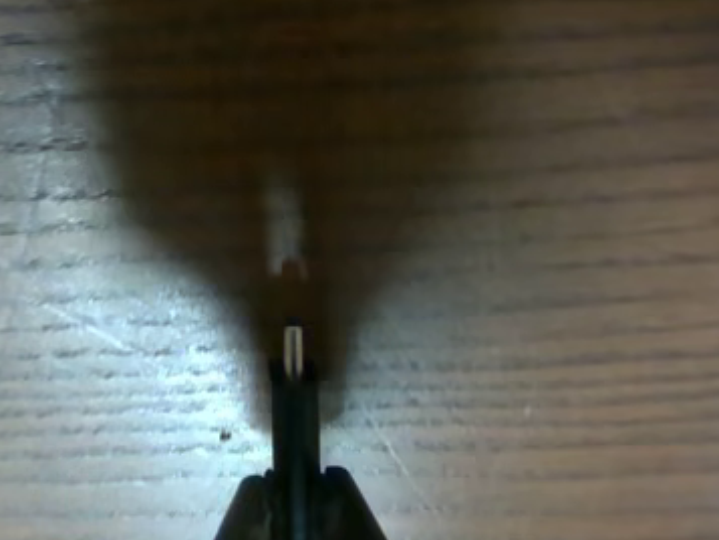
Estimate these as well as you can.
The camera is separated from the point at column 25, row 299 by 3.3 inches.
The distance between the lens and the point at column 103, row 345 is 3.5 inches.
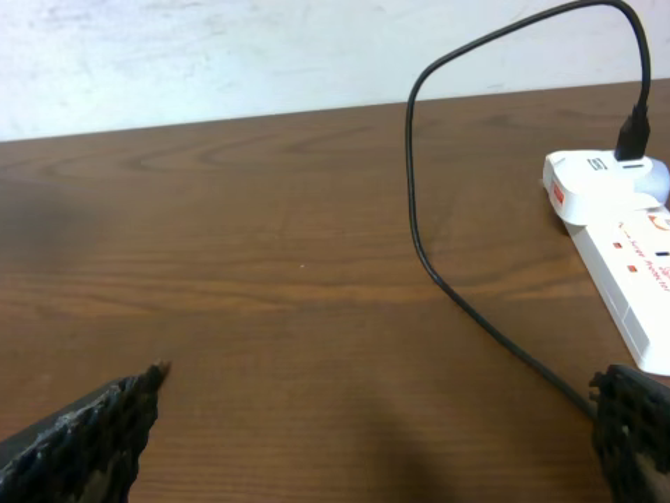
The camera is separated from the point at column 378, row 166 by 17.6 inches.
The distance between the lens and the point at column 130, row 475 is 3.7 inches.
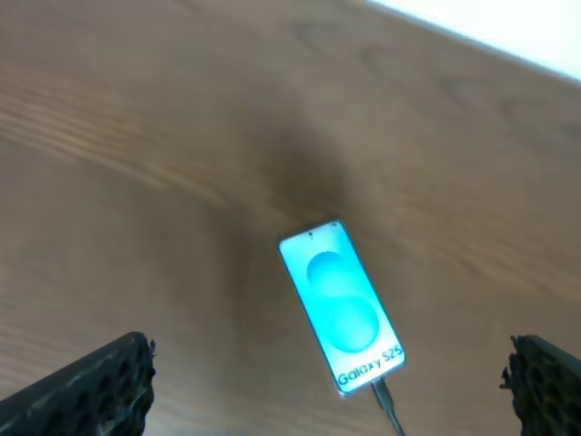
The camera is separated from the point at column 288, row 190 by 15.5 inches.
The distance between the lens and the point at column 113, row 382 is 3.3 inches.
